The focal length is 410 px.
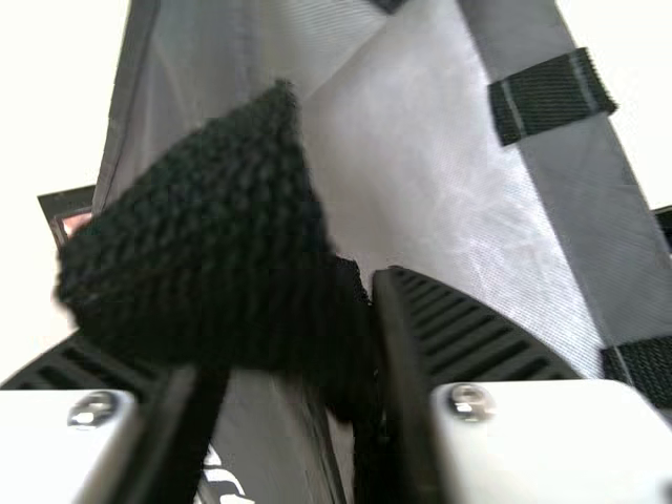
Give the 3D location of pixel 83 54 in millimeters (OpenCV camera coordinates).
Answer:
(-278, -216, 448)

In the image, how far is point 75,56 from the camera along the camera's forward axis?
44.3 cm

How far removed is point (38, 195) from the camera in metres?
0.397

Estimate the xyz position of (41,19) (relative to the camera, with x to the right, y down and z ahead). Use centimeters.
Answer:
(-31.3, -24.6, 43.4)

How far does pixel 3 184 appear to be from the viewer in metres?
0.386

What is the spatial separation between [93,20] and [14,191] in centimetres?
21.8

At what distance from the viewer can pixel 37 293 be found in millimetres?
380

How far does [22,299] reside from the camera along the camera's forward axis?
1.225ft

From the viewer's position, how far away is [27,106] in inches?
16.15

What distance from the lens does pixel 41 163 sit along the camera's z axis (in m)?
0.404

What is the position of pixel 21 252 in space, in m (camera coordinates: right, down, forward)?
(-0.294, 0.001, 0.380)

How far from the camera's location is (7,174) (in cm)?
38.9

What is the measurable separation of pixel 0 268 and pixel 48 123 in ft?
0.501

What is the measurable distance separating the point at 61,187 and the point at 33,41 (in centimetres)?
16.1

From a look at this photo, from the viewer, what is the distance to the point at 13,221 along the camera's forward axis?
1.257 feet
